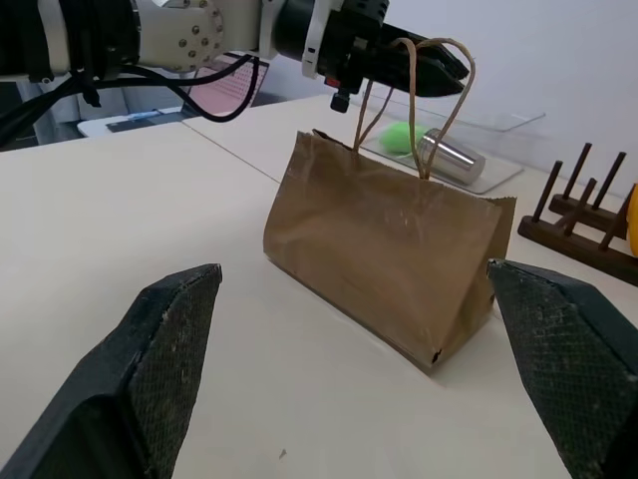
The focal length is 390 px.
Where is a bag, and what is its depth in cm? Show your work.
Position in the image: (384, 239)
Edge pixels: (359, 322), (409, 174)
Apparent size = sqrt((409 - 359)^2 + (322 - 174)^2) = 156 px
True size: about 12.4 cm
Distance = focal length * true size / apparent size = 390 * 12.4 / 156 = 31.0 cm
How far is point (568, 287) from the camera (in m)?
0.074
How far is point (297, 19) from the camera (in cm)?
28.6
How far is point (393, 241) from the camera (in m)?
0.296
